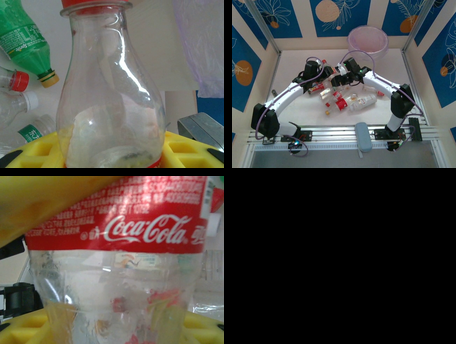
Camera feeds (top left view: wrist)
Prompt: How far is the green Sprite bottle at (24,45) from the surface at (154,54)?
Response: 213 mm

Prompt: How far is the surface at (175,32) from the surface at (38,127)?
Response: 258 mm

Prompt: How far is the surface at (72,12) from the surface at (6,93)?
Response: 181 mm

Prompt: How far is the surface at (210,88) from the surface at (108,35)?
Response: 247 mm

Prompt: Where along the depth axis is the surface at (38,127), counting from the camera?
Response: 203 mm

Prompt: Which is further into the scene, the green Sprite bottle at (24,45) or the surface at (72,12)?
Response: The green Sprite bottle at (24,45)

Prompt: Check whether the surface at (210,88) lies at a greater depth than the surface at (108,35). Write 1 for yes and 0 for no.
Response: 1

